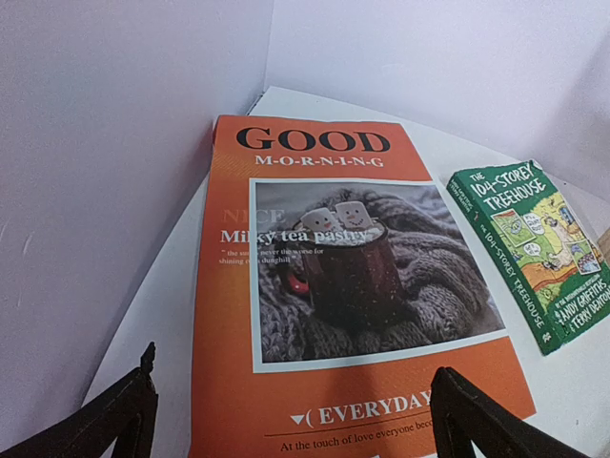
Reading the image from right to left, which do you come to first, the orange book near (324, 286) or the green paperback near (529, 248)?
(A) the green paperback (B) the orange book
(A)

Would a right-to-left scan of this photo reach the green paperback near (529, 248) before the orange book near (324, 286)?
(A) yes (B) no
(A)

